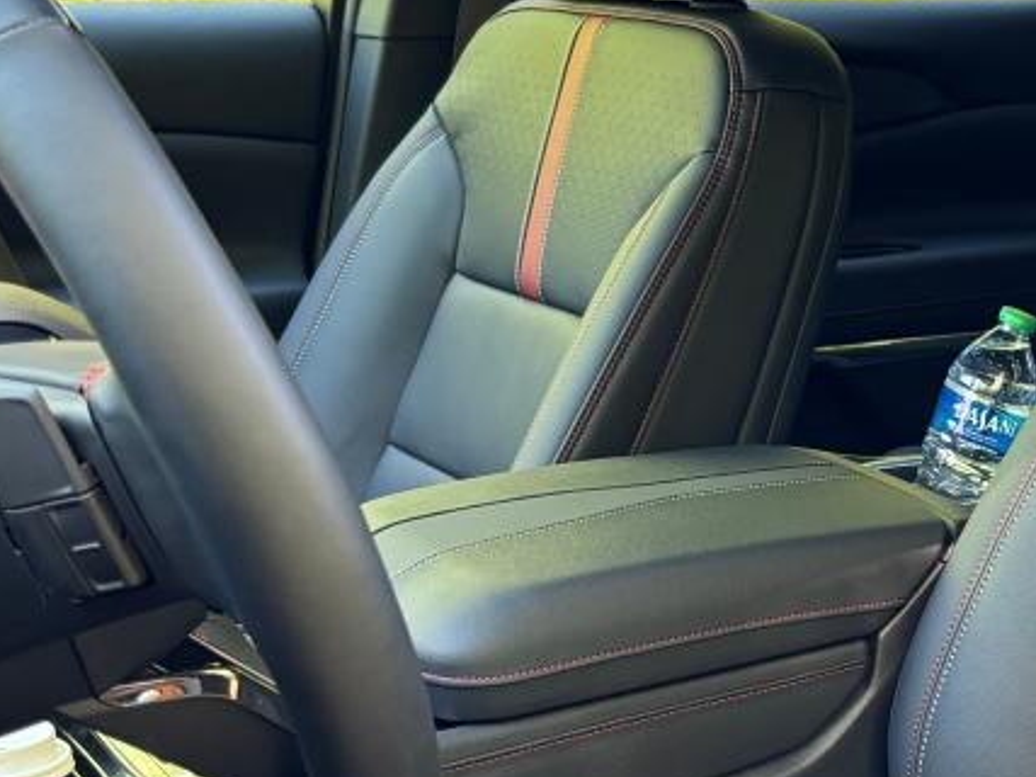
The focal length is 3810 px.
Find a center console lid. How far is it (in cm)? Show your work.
Position in the image: (644, 569)
Endpoints: (396, 598), (945, 532)
Size in pixels = √((945 - 396)² + (598 - 532)²) = 553 px
Physical size ≈ 32.0 cm
Distance from the camera = focal length × physical size / size in pixels = 3810 × 32.0 / 553 = 220.5 cm
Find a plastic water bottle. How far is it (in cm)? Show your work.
Position in the image: (981, 409)
Endpoints: (942, 494), (1025, 312)
Size in pixels = √((1025 - 942)² + (494 - 312)²) = 200 px
Physical size ≈ 15.8 cm
Distance from the camera = focal length × physical size / size in pixels = 3810 × 15.8 / 200 = 301.0 cm
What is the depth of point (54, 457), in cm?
148.9
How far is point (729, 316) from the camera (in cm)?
256.2
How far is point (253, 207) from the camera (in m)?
3.023
